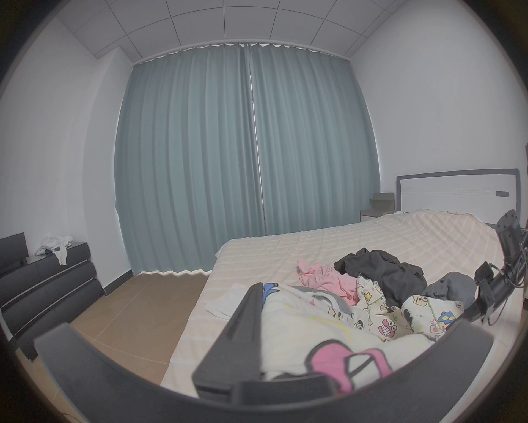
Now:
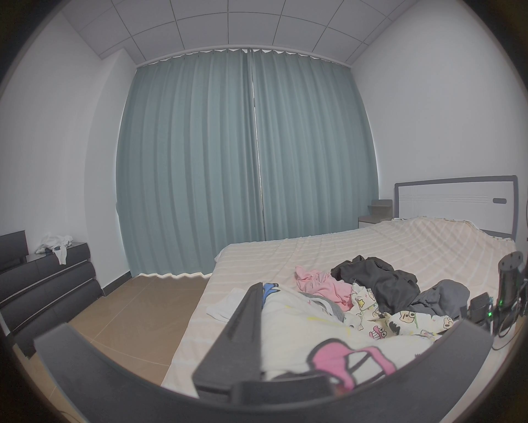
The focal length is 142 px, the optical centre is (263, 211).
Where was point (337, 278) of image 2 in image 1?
[342, 272]
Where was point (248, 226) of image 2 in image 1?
[248, 222]
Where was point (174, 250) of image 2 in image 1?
[175, 247]
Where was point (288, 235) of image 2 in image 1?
[289, 230]
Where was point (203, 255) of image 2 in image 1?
[204, 252]
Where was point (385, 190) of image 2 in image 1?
[387, 183]
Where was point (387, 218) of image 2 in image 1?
[389, 211]
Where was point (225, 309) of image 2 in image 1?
[225, 306]
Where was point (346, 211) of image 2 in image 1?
[347, 205]
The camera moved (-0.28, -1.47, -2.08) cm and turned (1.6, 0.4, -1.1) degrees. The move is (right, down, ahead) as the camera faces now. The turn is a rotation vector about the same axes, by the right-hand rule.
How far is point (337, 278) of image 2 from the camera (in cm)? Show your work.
In image 1: (342, 272)
Lens distortion: too large to triangulate
Depth by eye: about 45.0 cm
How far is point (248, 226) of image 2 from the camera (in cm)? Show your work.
In image 1: (248, 222)
Lens distortion: small
With the camera's turn undone = (248, 222) rotated by (-1.6, -0.4, 1.1) degrees = (247, 226)
Disparity in x = 247 - 248 = -1 px, too small to triangulate
Depth by eye: about 144.1 cm
